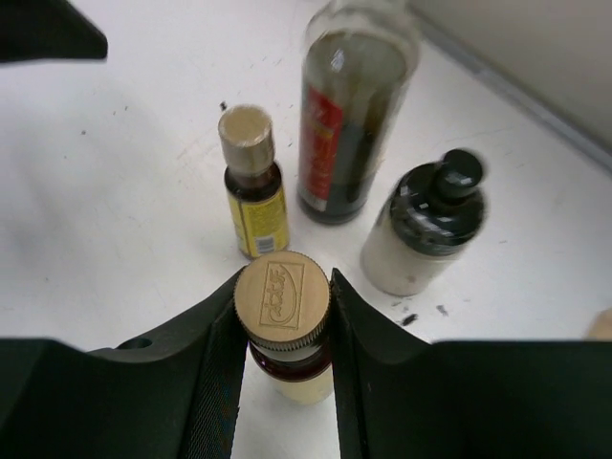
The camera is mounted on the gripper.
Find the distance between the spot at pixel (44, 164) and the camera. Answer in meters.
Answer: 0.357 m.
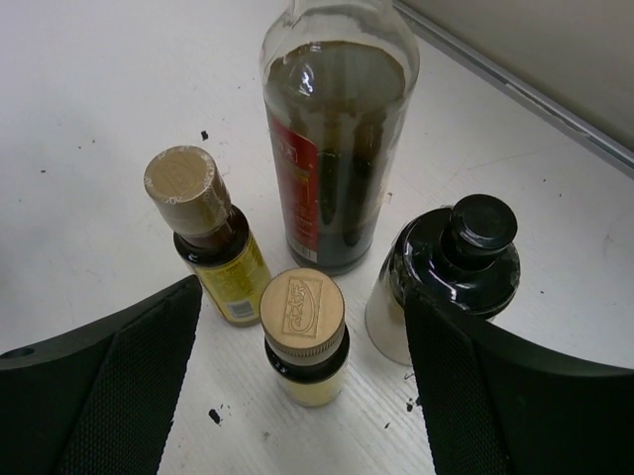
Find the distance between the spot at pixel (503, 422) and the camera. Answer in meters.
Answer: 0.070 m.
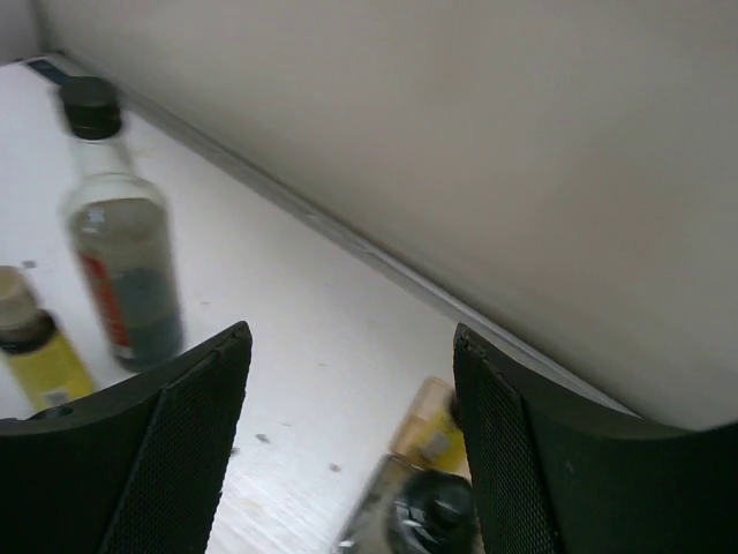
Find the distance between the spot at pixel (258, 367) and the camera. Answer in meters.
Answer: 0.429 m.
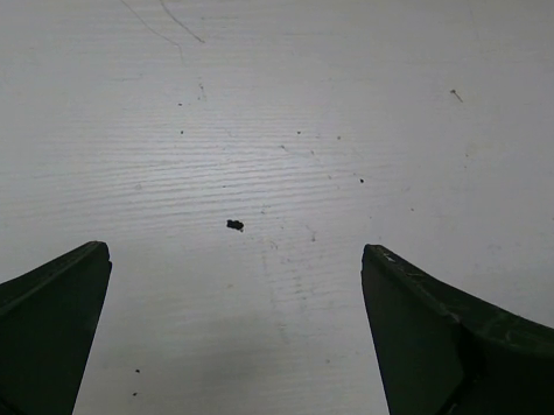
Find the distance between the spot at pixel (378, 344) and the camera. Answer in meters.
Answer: 0.133 m.
